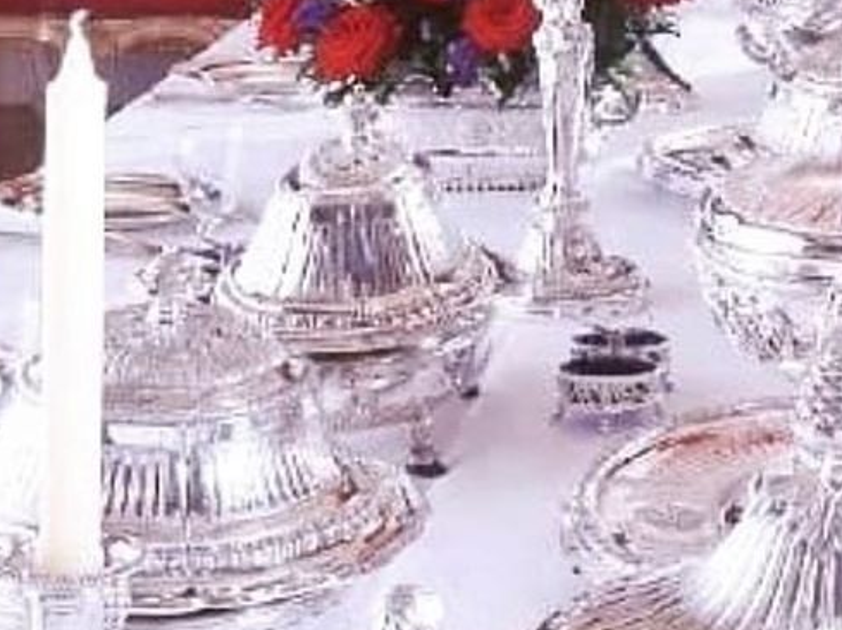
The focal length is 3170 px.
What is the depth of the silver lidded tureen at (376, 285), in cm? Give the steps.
Opposite edges: (357, 97), (433, 475)
Actual size ~ 26.4 cm
Size in the image = sqrt((433 - 357)**2 + (475 - 97)**2) = 386 px
Depth = focal length * actual size / size in the image = 3170 * 26.4 / 386 = 216.8 cm
